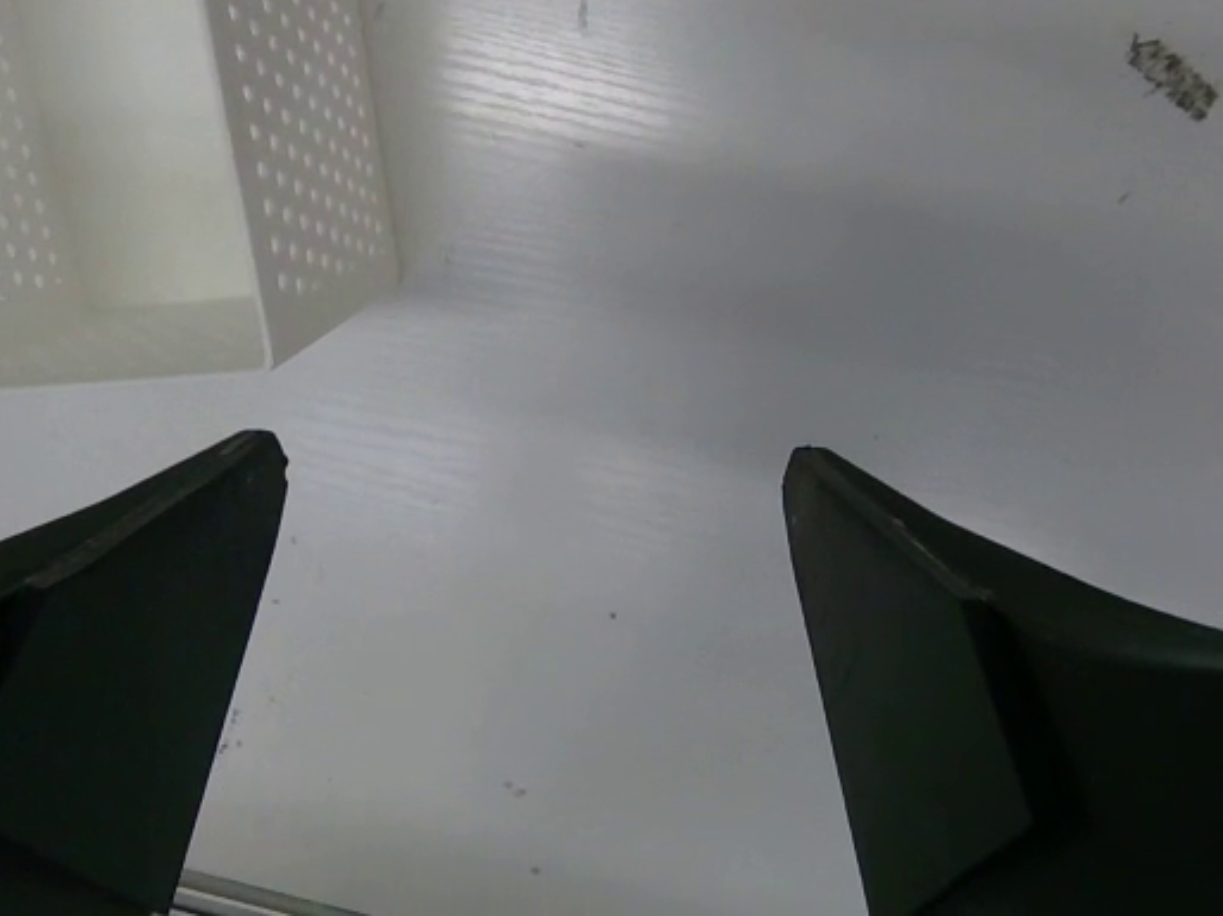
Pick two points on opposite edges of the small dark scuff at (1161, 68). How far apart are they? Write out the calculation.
True size ~ 3.0 cm
Edge pixels: (1131, 45), (1212, 108)
Size in pixels = sqrt((1212 - 1131)**2 + (108 - 45)**2) = 103 px
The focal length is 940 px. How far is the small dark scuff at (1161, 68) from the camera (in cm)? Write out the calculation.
Depth = focal length * true size / size in pixels = 940 * 3.0 / 103 = 27.4 cm
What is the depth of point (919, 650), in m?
0.092
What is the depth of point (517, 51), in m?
0.293
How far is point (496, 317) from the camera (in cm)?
31.8
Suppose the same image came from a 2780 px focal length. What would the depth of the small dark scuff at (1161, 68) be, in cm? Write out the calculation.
Depth = focal length * true size / size in pixels = 2780 * 3.0 / 103 = 81.0 cm
